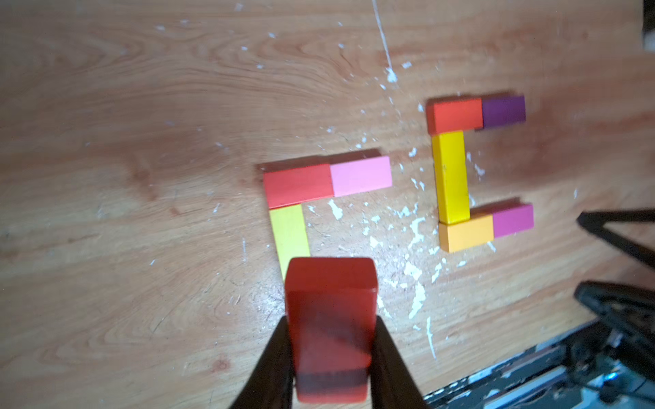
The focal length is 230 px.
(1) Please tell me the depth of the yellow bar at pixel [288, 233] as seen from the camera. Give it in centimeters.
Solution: About 20.7 cm from the camera.
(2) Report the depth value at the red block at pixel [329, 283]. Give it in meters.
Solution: Maybe 0.073 m.
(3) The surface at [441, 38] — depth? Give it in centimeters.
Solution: Somewhere near 24.2 cm.
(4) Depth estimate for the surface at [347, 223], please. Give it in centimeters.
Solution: The depth is 23.3 cm.
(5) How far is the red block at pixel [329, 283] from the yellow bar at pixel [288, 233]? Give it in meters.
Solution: I'd say 0.139 m.
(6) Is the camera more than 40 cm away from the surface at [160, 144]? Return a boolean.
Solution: false
